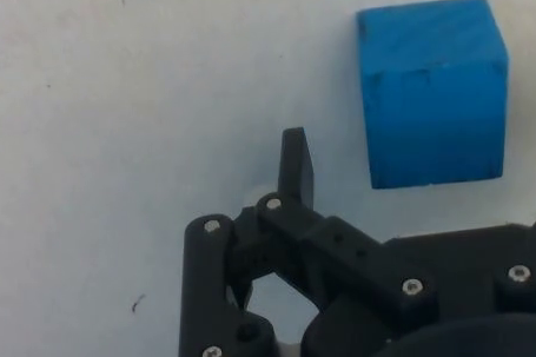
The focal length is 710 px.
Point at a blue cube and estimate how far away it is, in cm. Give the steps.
Pixel: (432, 90)
Edges: (427, 3), (445, 183)
Size in pixels = √((445 - 427)² + (183 - 3)²) = 181 px
Physical size ≈ 6.6 cm
Distance = focal length · physical size / size in pixels = 710 · 6.6 / 181 = 25.9 cm
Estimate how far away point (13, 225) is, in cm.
34.1
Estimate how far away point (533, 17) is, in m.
0.273
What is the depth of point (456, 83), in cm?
23.5
